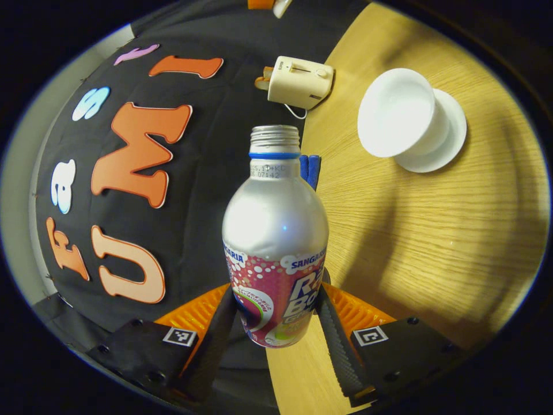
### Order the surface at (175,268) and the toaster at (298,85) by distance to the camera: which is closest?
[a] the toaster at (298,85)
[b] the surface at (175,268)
[a]

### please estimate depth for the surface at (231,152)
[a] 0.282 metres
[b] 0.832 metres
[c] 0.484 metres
[c]

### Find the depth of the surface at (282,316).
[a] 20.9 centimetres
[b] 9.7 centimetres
[b]

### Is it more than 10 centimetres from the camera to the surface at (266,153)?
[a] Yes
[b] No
[b]

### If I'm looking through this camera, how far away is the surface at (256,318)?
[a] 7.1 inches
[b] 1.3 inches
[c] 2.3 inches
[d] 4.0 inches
[d]

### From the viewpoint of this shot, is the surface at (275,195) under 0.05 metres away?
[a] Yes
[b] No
[b]

